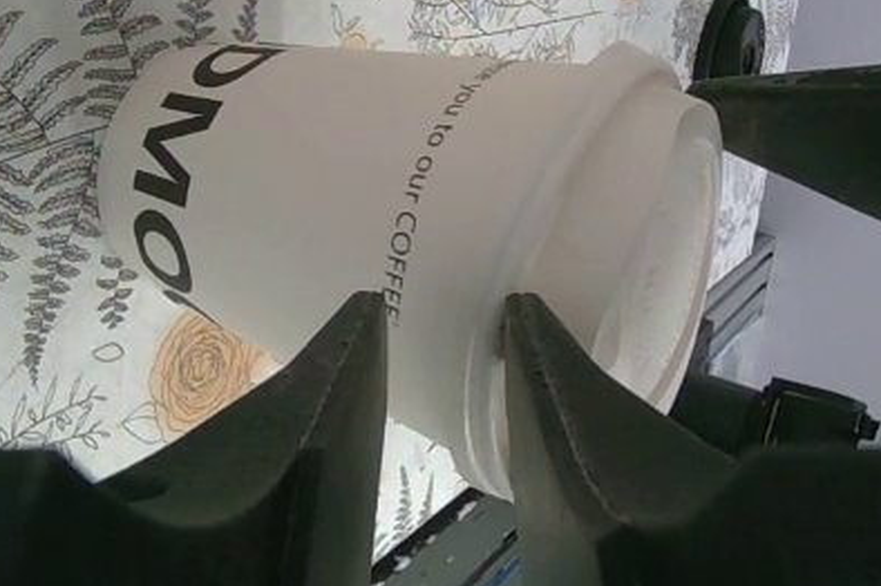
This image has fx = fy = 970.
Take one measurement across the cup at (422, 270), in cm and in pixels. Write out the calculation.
Physical span ~ 12.4 cm
Edge pixels: (137, 270), (707, 270)
Apparent span = 707 - 137 = 570 px
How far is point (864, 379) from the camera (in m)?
0.884
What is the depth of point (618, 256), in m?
0.163
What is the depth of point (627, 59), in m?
0.173
